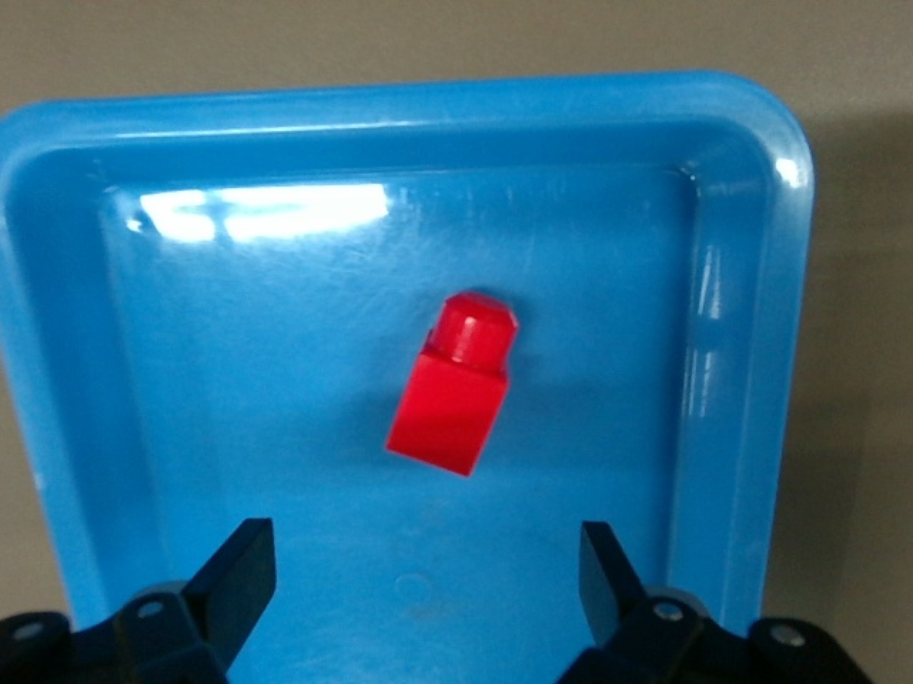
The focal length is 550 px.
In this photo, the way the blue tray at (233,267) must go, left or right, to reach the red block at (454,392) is right.
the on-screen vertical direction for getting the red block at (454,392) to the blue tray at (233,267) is up
